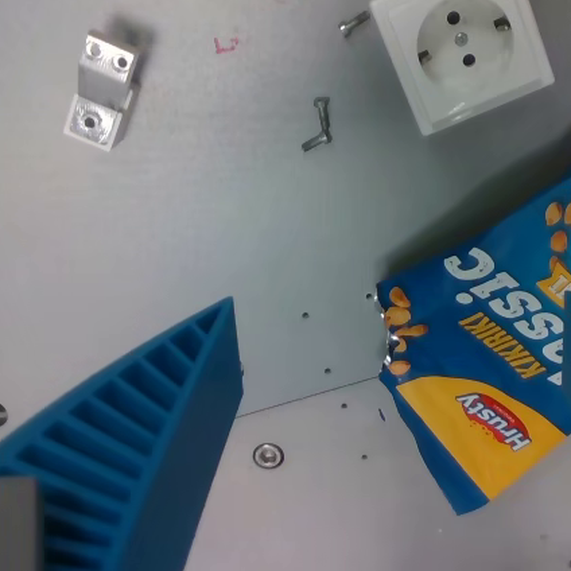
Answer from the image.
Input: After a pan to centre the white wall socket that stops halfway, on which side of centre does the white wall socket remain, left or right?
Output: right
Input: With 12 o'clock as straight ahead, which is closer to the direction of the white wall socket for a viewer in front of the camera looking back at it: 9 o'clock or 3 o'clock?
Output: 9 o'clock
